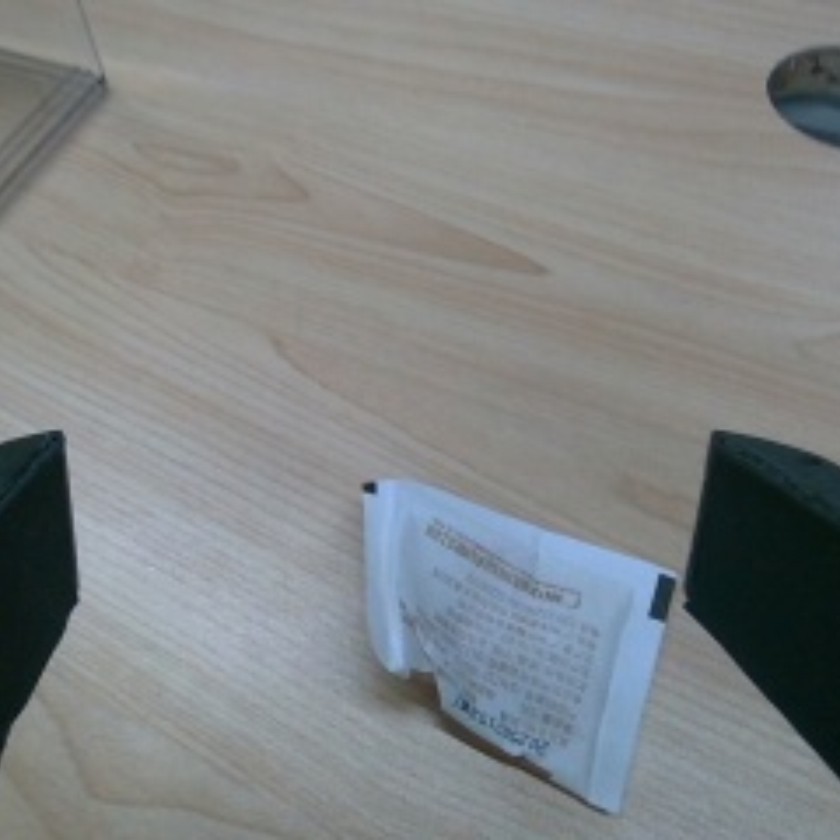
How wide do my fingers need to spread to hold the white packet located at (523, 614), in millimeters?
57
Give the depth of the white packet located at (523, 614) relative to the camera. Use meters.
0.154
